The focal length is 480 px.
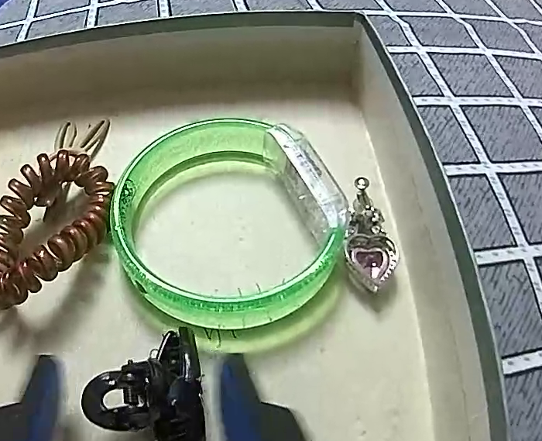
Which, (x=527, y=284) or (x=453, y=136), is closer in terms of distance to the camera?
(x=527, y=284)

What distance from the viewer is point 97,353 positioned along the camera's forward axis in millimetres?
131

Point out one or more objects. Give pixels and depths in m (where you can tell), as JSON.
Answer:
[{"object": "heart pendant", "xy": [371, 256], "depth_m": 0.149}, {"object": "brown coil tie", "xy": [42, 232]}, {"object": "green bangle", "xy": [212, 248]}]

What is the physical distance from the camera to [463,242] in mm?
123

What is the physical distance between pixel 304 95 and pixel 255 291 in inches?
3.58

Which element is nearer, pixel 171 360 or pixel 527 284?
pixel 171 360

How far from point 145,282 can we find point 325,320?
5.5 centimetres

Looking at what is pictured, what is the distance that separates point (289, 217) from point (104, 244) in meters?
0.063

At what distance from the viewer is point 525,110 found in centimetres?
20.9

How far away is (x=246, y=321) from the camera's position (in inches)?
5.28

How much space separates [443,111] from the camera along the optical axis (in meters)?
0.203

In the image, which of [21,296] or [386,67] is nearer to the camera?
[21,296]

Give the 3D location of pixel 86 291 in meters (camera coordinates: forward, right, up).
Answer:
(0.142, -0.058, -0.022)

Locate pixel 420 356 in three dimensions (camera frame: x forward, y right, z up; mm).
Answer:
(138, 48, -40)

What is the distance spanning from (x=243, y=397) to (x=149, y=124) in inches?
4.90

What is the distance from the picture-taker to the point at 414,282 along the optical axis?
0.150 m

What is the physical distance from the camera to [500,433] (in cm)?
9.5

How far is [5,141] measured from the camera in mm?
180
